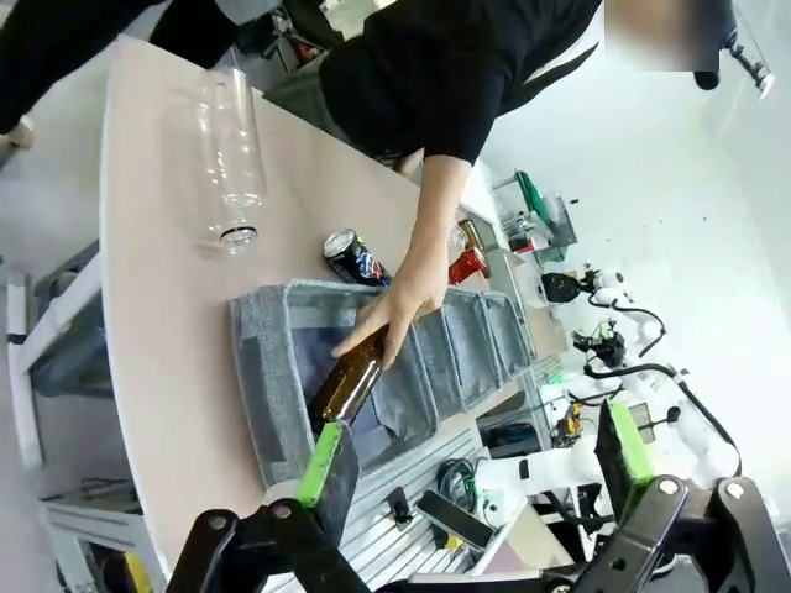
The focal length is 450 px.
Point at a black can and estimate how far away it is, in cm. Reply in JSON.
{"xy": [347, 253], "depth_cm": 64.5}
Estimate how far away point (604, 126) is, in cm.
336.0
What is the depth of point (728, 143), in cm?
293.3
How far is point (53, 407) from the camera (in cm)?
92.6
